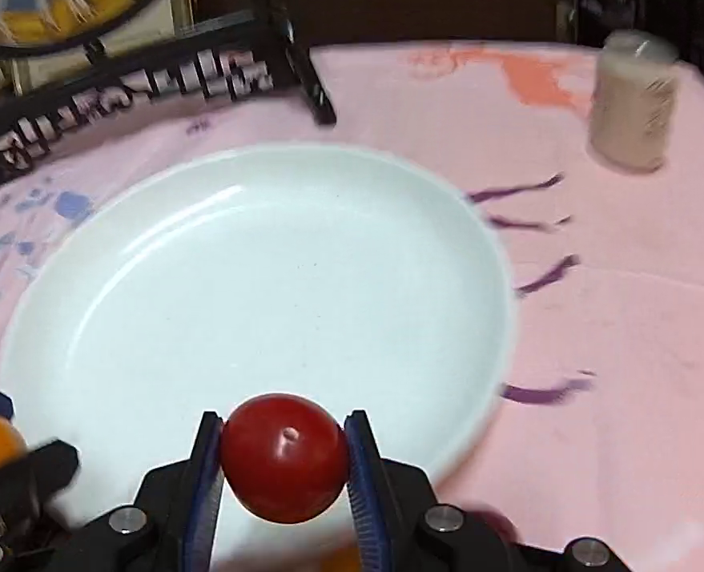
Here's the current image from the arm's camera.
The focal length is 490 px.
I need the actual distance from the spot at pixel (694, 192) to the spot at pixel (579, 400), not the on-screen one. Roughly is fine.

21cm

From the camera, how far is the spot at pixel (639, 396)? Roughly is fine.

19cm

What's nearer the camera in this picture, the spot at pixel (89, 463) or the spot at pixel (694, 192)?

The spot at pixel (89, 463)

Work out how far the spot at pixel (639, 396) is from the spot at pixel (677, 278). Roughly is fine.

9cm

So how much further back is the spot at pixel (83, 340) than the spot at pixel (579, 400), then? Roughly is fine.

5cm

does the spot at pixel (677, 278) exceed 31cm in distance from the camera
Reply YES or NO.

NO

Find the depth of the spot at pixel (543, 296). Roughly is fine.

24cm

